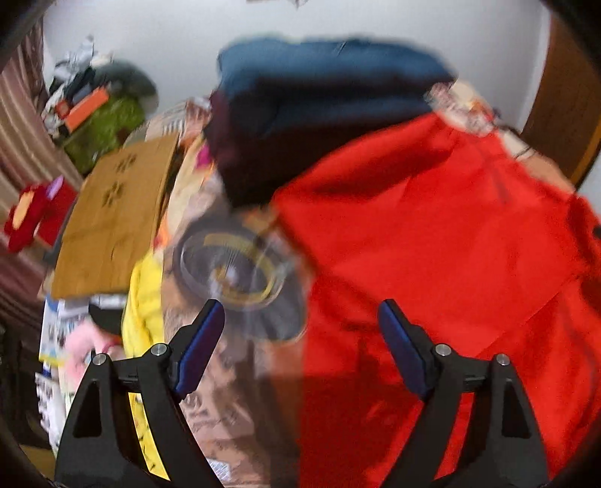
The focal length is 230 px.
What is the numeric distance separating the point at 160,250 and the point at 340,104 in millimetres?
229

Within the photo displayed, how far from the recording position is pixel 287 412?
0.151m

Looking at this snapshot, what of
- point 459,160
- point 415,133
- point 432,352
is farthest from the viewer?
point 459,160

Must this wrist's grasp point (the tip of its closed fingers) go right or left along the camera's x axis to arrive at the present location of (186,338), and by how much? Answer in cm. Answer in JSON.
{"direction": "left", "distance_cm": 4.4}

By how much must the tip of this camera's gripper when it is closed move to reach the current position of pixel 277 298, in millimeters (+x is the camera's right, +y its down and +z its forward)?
(-21, 16, 70)

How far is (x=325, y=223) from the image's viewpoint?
0.717 feet

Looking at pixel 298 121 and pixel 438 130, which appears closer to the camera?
pixel 298 121

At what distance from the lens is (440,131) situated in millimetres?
223

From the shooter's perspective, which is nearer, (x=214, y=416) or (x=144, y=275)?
(x=214, y=416)

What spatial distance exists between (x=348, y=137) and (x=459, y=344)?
0.212 metres

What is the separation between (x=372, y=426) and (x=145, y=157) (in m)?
0.716

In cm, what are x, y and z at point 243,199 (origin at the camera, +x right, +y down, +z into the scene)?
(-6.3, -4.7, 24.5)

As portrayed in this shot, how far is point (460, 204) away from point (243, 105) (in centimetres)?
24.4

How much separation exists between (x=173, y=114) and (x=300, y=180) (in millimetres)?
816

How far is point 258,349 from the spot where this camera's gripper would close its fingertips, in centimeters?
7.8

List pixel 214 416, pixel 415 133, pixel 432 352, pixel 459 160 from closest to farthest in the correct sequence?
pixel 432 352 < pixel 214 416 < pixel 415 133 < pixel 459 160

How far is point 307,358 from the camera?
0.172 metres

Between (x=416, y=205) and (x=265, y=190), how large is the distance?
0.165 metres

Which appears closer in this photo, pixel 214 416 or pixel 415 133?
pixel 214 416

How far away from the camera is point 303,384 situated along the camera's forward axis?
16.1 centimetres

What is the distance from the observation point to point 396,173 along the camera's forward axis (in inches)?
9.25

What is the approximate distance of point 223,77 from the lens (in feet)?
0.489

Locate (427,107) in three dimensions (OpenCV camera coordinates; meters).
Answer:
(0.137, -0.146, 0.190)

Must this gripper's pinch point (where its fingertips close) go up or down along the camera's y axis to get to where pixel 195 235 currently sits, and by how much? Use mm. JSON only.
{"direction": "up", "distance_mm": 41}

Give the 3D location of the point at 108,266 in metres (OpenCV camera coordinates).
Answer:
(-0.364, 0.046, 0.322)

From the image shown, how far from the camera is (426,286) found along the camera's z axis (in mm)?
175

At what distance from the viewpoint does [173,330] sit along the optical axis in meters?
0.185
